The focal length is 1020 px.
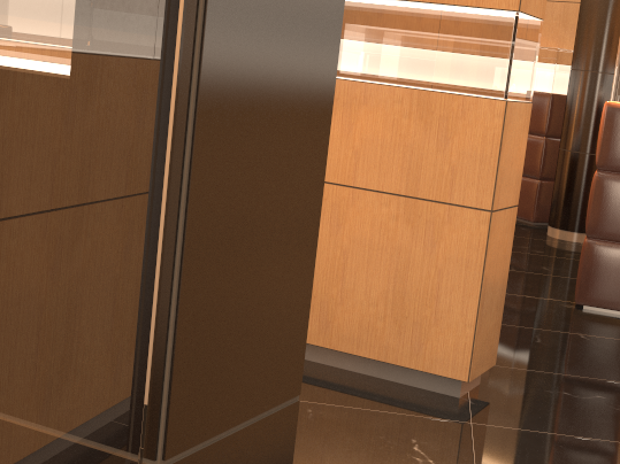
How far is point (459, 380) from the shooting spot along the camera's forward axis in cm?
484

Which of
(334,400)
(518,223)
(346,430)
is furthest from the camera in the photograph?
(518,223)

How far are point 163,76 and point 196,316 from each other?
346 mm

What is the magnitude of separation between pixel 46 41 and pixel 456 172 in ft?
12.4

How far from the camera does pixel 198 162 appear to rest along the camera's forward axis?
1.40 m

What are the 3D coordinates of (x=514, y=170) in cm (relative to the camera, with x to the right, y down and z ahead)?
(99, -30, 487)

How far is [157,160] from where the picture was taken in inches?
53.3

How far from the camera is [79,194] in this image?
3.89 ft

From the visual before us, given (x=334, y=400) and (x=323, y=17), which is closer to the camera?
(x=323, y=17)

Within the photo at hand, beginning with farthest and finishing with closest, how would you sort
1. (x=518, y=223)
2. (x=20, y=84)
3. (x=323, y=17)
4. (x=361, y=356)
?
(x=518, y=223) > (x=361, y=356) > (x=323, y=17) > (x=20, y=84)

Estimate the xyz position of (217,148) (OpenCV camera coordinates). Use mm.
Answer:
(-127, -116, 1436)

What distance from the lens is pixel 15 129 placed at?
105 centimetres

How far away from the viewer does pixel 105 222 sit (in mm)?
1250

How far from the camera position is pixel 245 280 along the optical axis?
1564 millimetres

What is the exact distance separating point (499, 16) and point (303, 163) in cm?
317

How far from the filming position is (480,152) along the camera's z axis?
468 centimetres

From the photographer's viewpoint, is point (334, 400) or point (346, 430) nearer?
point (346, 430)

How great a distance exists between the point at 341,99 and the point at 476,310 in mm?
1224

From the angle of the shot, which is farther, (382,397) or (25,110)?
(382,397)

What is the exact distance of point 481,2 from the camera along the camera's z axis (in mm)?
4606

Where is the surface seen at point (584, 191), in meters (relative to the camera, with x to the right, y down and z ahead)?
(2.84, -0.42, 10.34)

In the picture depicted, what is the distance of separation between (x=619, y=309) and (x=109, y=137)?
637 cm

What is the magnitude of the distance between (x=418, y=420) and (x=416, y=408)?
6.7 inches
